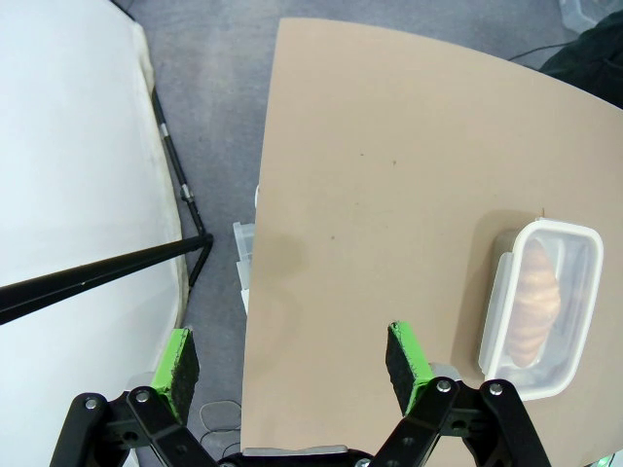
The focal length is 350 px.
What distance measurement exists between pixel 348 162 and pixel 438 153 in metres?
0.093

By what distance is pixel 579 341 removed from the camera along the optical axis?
0.983 feet

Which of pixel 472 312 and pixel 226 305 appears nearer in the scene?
pixel 472 312

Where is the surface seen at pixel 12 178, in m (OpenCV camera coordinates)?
(-0.563, -0.113, 0.485)

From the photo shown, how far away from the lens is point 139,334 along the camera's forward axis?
87.3cm

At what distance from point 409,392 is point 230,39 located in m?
1.315

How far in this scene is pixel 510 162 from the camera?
0.337 meters

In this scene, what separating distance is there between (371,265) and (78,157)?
76.3 cm

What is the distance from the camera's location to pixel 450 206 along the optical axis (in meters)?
0.339

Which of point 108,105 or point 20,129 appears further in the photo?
point 108,105

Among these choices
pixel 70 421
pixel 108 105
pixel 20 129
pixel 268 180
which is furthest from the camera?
pixel 108 105

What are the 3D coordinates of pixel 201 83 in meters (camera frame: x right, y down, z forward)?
(-0.393, -0.553, 1.133)

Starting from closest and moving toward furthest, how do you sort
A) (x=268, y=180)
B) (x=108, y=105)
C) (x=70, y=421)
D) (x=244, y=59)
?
(x=70, y=421)
(x=268, y=180)
(x=108, y=105)
(x=244, y=59)

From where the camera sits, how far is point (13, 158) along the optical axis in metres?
0.489

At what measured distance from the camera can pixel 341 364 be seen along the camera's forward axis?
1.148 feet

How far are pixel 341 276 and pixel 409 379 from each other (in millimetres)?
234

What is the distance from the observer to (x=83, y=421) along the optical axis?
0.074m

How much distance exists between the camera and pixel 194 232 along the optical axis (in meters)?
1.182

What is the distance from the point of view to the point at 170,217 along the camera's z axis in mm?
1143

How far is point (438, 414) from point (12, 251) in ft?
2.274

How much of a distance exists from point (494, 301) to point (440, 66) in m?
0.248

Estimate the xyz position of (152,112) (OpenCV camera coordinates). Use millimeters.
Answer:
(-565, -448, 1113)

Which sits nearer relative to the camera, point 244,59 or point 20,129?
point 20,129
